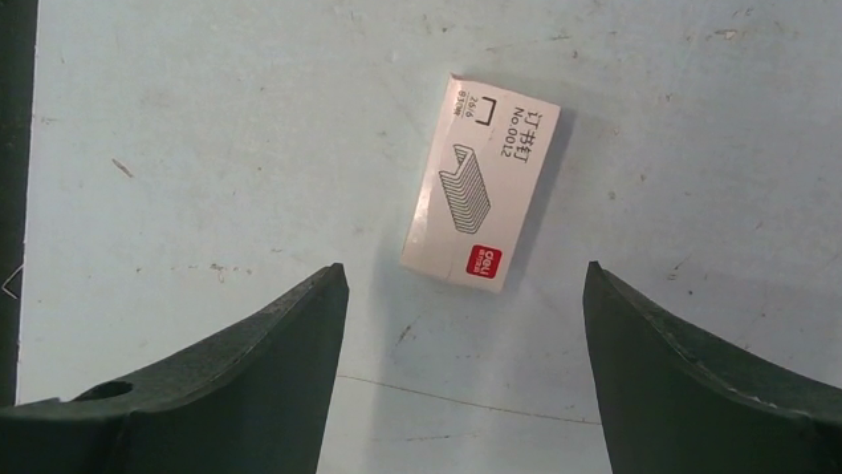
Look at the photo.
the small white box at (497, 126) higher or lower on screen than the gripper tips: Higher.
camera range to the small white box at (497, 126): 6 inches.
